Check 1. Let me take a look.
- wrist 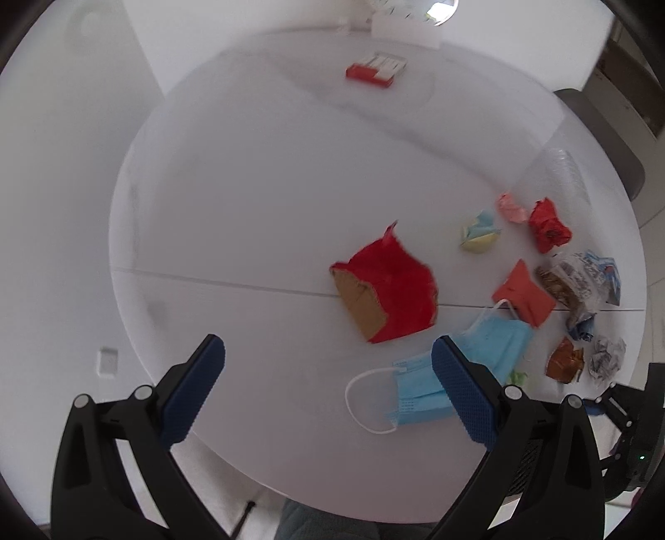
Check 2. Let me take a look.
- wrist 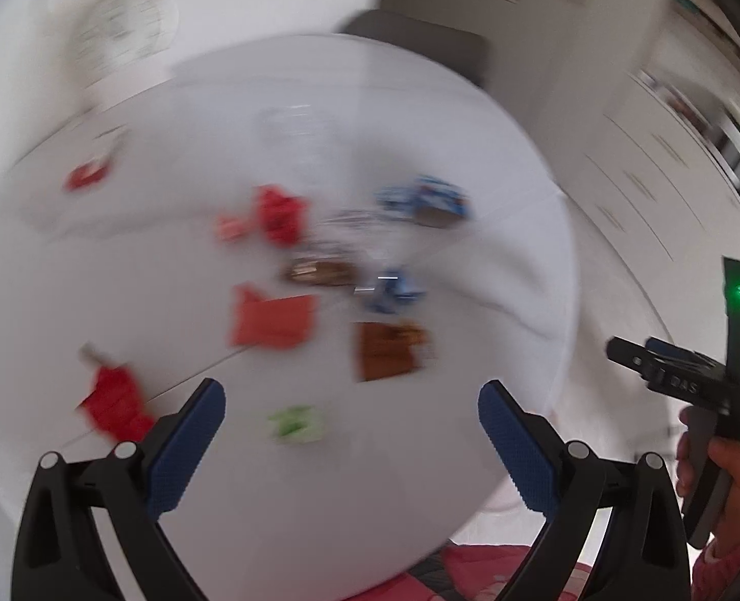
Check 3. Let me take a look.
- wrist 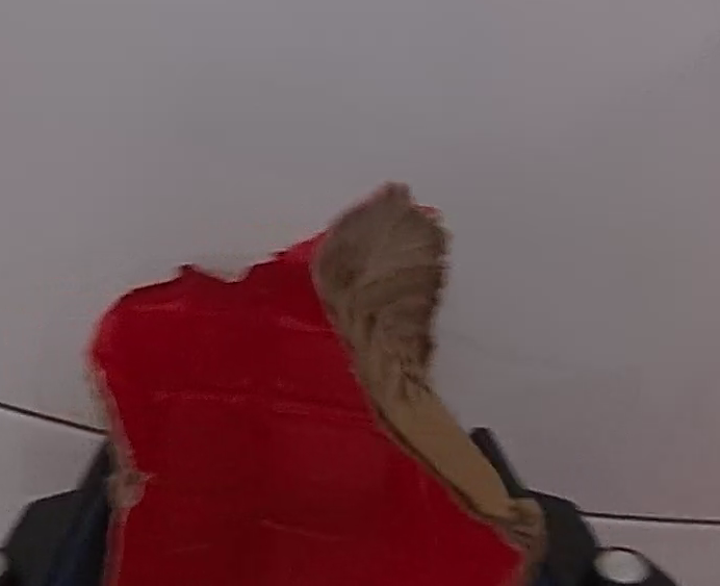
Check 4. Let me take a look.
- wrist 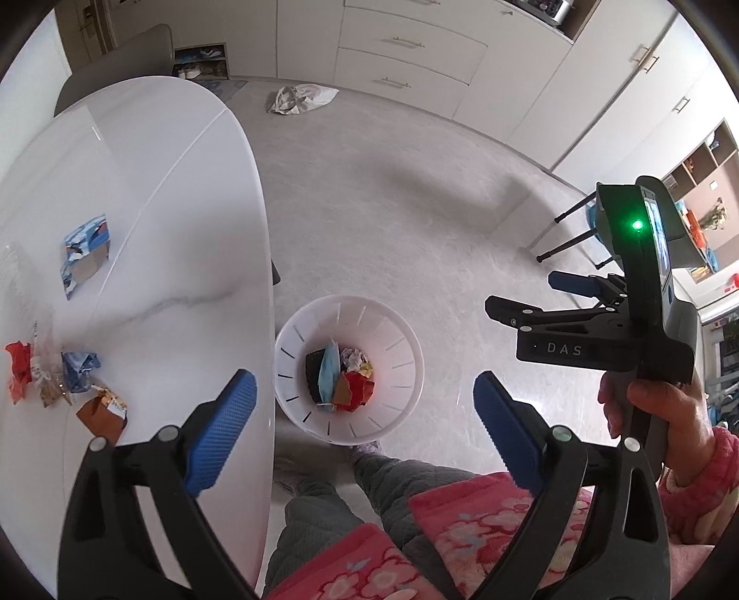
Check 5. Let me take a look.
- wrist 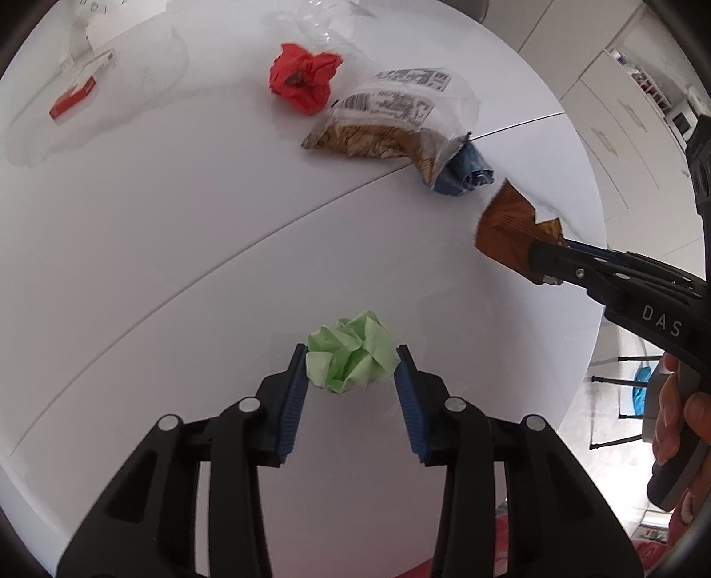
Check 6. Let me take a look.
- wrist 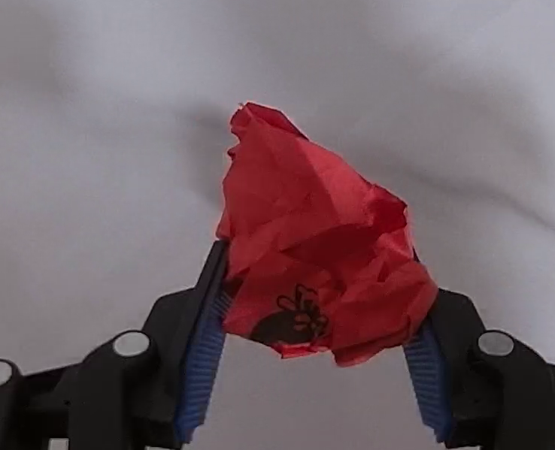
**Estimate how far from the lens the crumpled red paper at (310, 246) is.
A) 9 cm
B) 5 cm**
A

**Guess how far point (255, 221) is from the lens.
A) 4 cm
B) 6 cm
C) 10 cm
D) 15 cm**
C

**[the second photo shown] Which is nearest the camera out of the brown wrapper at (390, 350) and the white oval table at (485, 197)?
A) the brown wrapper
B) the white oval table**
A

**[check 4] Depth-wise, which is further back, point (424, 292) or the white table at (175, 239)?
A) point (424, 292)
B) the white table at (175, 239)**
A

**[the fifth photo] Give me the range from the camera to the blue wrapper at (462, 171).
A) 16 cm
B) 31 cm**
A

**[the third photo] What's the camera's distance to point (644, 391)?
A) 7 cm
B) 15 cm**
B

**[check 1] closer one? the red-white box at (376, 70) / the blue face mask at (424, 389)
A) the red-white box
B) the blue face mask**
B

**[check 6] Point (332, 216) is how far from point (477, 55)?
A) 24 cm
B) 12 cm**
A

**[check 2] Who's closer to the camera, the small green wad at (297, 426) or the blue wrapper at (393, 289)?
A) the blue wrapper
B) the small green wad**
B

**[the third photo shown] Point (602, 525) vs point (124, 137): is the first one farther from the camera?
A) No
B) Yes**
B

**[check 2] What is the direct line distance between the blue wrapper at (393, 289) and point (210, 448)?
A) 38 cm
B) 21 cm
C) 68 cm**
B

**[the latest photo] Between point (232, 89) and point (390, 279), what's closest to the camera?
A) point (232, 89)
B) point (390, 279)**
B

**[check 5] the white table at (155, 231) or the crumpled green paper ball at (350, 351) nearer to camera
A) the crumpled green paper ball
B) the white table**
A

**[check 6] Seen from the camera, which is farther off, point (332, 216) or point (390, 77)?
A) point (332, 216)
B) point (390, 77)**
B

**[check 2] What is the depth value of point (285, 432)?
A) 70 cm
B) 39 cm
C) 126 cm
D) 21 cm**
D

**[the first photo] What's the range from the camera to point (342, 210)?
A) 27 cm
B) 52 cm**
A

